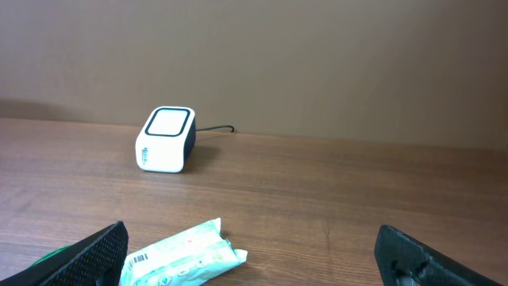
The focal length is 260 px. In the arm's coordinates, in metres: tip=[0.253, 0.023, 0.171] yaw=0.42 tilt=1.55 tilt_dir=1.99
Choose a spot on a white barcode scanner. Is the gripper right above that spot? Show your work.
White barcode scanner: at (167, 137)
Going straight down, the gripper lands: below the image
Error right in the image ≈ -0.149 m
Error up in the image ≈ 0.340 m
Image right, in the arm's axes = (cos(yaw), sin(yaw)) = (cos(0.42), sin(0.42)) = (0.913, 0.408)
Image up, in the arm's axes = (-sin(yaw), cos(yaw)) = (-0.408, 0.913)
Move = error right × image right + error up × image up = -0.149 × (0.913, 0.408) + 0.340 × (-0.408, 0.913) = (-0.275, 0.250) m
New position = tip + move = (0.253, 0.023) + (-0.275, 0.250) = (-0.022, 0.273) m
Length of the move = √((-0.275)² + 0.250²) = 0.372 m
Lined up (within 0.02 m)? 0.372 ≥ 0.02, so no
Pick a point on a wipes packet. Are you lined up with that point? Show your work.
Wipes packet: at (191, 257)
Going straight down, the gripper lands: below the image
Error right in the image ≈ -0.058 m
Error up in the image ≈ 0.116 m
Image right, in the arm's axes = (cos(yaw), sin(yaw)) = (cos(0.42), sin(0.42)) = (0.913, 0.408)
Image up, in the arm's axes = (-sin(yaw), cos(yaw)) = (-0.408, 0.913)
Move = error right × image right + error up × image up = -0.058 × (0.913, 0.408) + 0.116 × (-0.408, 0.913) = (-0.100, 0.082) m
New position = tip + move = (0.253, 0.023) + (-0.100, 0.082) = (0.153, 0.105) m
Length of the move = √((-0.100)² + 0.082²) = 0.129 m
Lined up (within 0.02 m)? 0.129 ≥ 0.02, so no
